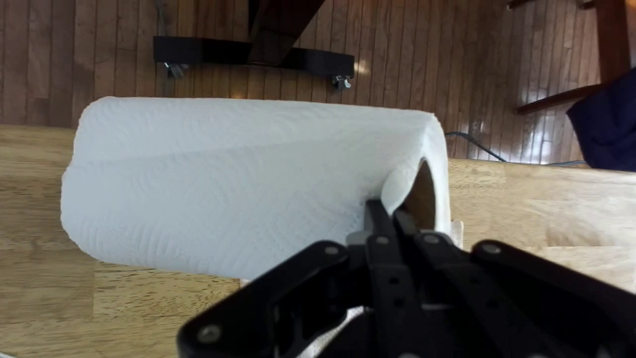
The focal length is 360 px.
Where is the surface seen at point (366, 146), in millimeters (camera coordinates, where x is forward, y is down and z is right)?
(174, -17, 22)

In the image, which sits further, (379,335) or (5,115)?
(5,115)

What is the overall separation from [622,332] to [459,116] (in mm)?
1653

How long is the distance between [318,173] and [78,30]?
56.09 inches

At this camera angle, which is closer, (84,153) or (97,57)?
(84,153)

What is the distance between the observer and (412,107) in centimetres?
154.8

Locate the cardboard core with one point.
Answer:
(425,199)

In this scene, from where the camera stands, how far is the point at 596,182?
1.642ft

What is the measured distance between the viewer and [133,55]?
1274mm

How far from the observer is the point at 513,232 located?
0.464 meters

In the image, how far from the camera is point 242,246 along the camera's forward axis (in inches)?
7.19

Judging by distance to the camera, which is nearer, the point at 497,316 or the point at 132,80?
the point at 497,316

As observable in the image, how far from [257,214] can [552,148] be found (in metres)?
1.960

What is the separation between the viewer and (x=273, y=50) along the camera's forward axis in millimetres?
1042

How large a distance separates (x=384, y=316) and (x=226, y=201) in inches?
4.66

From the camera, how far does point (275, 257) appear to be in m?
0.180

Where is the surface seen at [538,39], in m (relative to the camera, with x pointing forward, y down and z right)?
(1.699, -0.661, 1.014)

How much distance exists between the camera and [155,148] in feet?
0.638
